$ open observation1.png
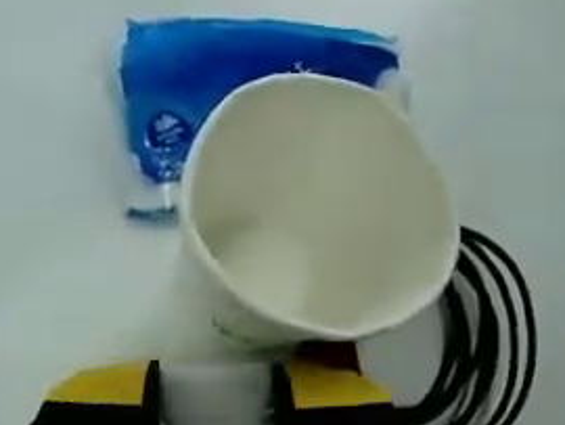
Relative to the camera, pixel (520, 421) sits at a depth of 19.6cm.
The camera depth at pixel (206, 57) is 16.9cm.
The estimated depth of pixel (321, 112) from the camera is 11.2cm.
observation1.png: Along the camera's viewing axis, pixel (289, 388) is 9.5cm out.
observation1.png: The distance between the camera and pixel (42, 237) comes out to 15.6cm.
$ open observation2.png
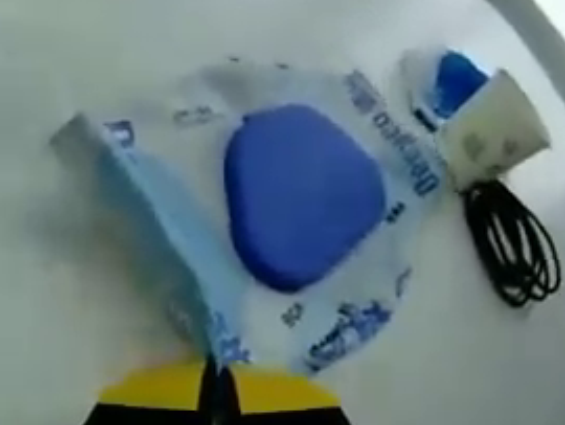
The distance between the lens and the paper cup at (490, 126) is 29.2cm.
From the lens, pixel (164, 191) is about 14.2cm away.
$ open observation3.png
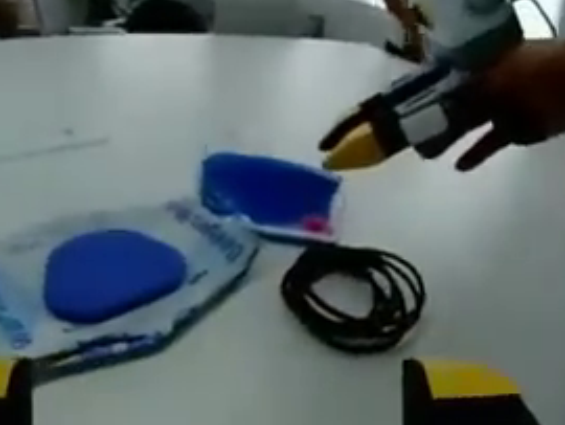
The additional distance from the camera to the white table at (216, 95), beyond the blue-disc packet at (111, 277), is 39.9cm.
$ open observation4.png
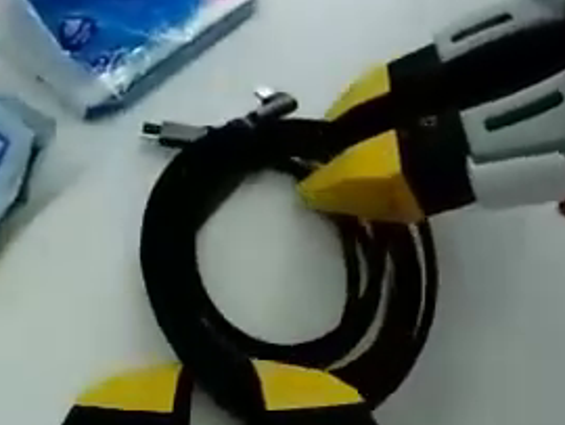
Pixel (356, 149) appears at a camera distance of 14.6cm.
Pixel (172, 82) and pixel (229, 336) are 11.1cm apart.
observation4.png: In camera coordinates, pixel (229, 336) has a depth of 13.6cm.
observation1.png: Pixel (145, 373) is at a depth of 10.0cm.
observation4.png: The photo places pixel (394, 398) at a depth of 15.5cm.
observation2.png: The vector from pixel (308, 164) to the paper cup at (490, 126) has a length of 17.5cm.
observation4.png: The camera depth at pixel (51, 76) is 15.4cm.
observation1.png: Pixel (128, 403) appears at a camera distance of 8.7cm.
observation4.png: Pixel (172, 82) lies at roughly 18.3cm from the camera.
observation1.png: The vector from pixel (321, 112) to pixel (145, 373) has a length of 7.9cm.
